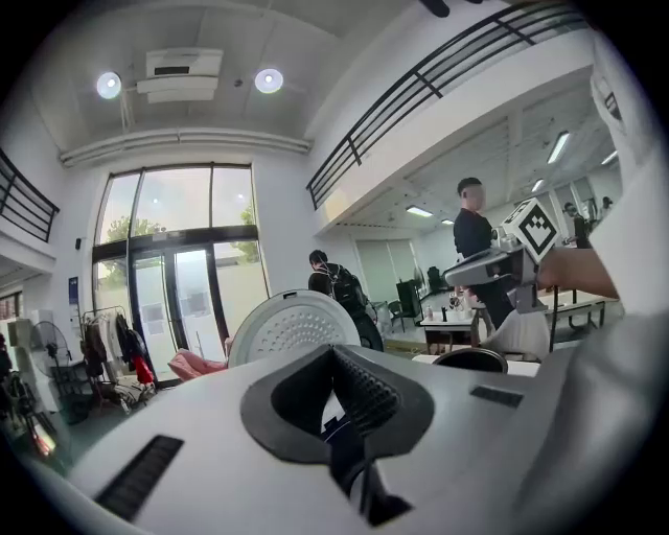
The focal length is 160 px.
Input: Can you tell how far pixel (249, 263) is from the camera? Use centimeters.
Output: 292.8 cm.
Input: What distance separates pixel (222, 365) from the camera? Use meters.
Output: 1.433 m.
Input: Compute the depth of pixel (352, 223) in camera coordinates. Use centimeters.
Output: 401.9 cm.
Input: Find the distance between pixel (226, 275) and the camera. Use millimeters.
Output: 2653 mm.
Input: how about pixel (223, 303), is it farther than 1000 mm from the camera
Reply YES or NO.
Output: YES.
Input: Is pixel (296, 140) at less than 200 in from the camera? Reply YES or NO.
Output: YES.
